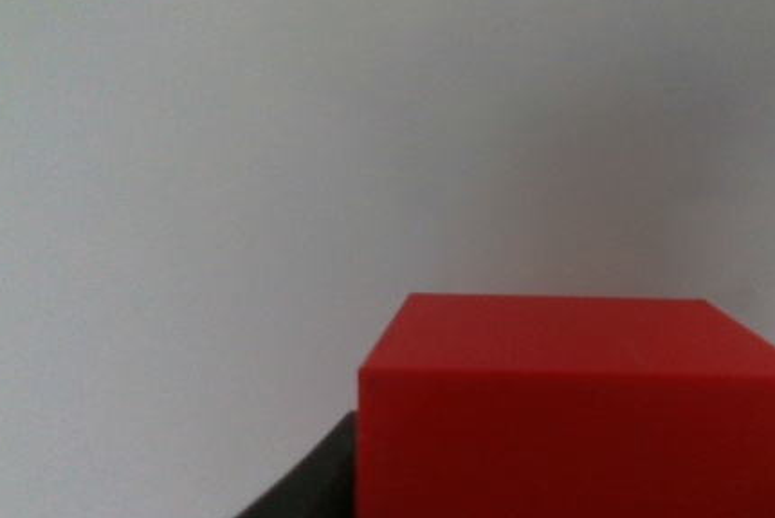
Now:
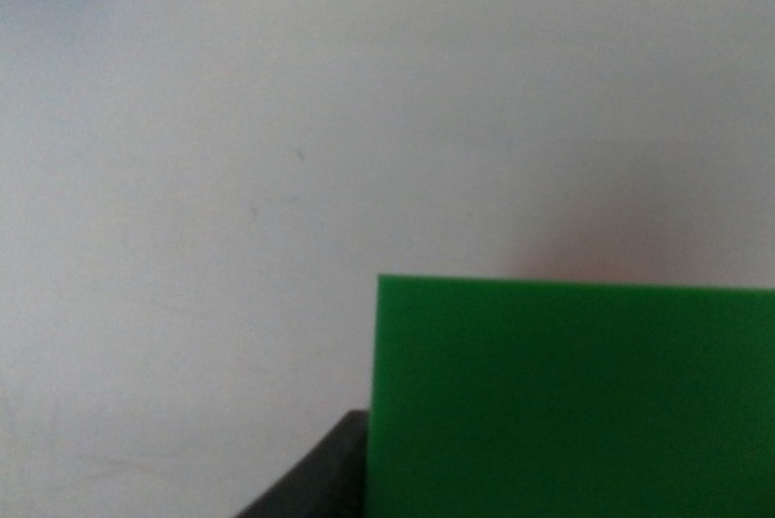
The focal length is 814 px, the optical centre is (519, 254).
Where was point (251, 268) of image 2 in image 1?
out of view
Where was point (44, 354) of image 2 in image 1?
out of view
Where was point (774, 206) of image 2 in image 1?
[238, 255]
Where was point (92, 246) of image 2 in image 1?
out of view
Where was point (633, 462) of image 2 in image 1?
moved
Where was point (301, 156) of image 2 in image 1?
out of view
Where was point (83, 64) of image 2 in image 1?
out of view
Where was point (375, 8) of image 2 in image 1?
out of view
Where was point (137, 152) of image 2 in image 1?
out of view
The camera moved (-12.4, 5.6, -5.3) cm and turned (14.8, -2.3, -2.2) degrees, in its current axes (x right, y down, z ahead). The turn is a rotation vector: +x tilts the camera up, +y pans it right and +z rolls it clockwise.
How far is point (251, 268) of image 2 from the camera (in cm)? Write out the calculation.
Match in image 1: out of view, so can't triangulate
Estimated depth ≈ 22.3 cm
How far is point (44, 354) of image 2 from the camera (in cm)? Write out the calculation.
Match in image 1: out of view, so can't triangulate
Estimated depth ≈ 22.4 cm
